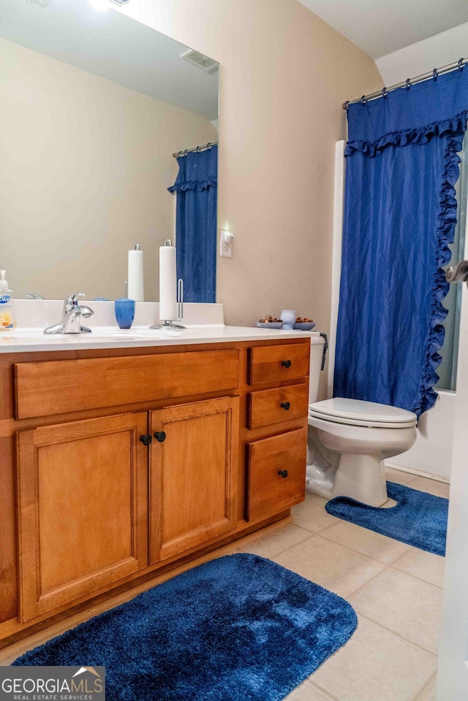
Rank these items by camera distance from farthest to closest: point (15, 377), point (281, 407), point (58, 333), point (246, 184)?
point (246, 184) > point (281, 407) > point (58, 333) > point (15, 377)

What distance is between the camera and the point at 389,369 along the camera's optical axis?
2516mm

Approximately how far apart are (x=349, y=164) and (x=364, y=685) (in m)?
2.44

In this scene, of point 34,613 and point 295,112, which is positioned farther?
point 295,112

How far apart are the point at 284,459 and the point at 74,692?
100 cm

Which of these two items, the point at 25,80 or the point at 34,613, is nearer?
the point at 34,613

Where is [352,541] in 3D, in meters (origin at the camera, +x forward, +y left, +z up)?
(1.78, -0.44, -0.72)

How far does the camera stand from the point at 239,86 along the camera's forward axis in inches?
84.5

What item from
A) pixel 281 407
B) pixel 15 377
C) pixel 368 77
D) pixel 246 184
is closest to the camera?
pixel 15 377

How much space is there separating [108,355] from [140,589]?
0.74 meters

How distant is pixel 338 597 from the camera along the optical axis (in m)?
1.41

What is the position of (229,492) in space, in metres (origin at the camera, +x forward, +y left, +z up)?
(1.59, 0.02, -0.48)

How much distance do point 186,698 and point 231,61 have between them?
7.58 feet

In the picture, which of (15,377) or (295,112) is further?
(295,112)

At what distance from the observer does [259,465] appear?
1.69m

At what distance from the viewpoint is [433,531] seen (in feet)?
6.10

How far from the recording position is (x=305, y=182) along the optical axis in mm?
2541

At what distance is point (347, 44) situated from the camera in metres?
2.68

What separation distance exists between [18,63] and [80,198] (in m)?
0.44

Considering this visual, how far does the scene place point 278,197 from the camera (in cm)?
239

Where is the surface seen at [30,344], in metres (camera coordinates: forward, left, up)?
(1.08, 0.46, 0.01)

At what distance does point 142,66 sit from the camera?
5.92 feet

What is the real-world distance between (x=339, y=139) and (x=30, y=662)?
9.04 ft
